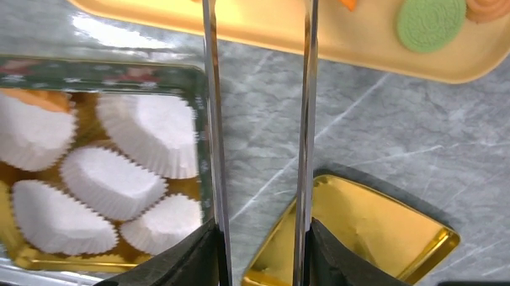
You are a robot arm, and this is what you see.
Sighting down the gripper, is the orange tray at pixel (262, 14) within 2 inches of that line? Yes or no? yes
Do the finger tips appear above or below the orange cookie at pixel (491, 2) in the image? The finger tips appear below the orange cookie at pixel (491, 2) in the image.
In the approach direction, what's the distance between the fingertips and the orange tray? Around 5.8 inches forward.
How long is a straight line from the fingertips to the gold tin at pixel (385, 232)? 8.9 inches away.
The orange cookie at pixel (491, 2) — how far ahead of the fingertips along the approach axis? Close to 5.6 inches.
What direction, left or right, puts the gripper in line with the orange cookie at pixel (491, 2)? The orange cookie at pixel (491, 2)? right.
